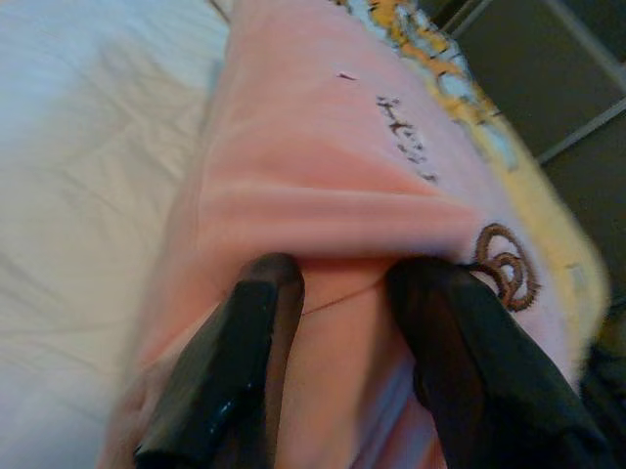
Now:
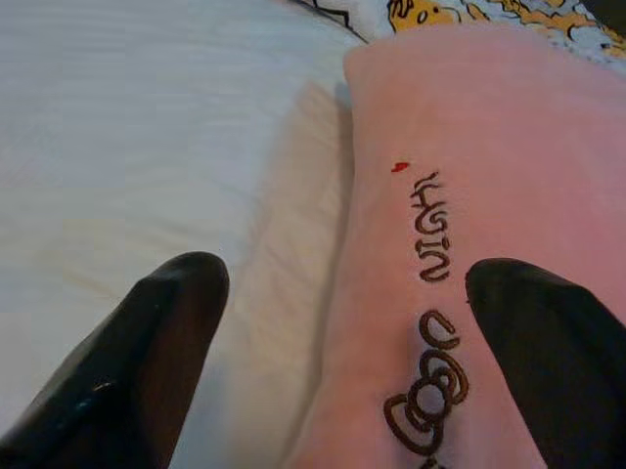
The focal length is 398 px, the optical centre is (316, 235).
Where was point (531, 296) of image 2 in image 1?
on the gripper
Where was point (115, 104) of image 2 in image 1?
out of view
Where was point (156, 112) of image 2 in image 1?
out of view
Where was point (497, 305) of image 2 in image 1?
on the gripper
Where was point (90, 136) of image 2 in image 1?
out of view
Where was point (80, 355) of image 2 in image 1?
on the gripper
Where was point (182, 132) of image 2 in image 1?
out of view
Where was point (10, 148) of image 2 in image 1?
out of view
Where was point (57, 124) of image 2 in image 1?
out of view
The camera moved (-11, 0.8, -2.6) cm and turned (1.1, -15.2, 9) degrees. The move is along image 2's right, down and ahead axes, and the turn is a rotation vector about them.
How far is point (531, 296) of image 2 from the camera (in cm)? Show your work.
Same point in image 1: it moves with the camera, so can't triangulate
Depth by eye ~ 8.0 cm
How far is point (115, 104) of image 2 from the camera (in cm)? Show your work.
Same point in image 1: out of view, so can't triangulate
Depth by eye ~ 30.0 cm
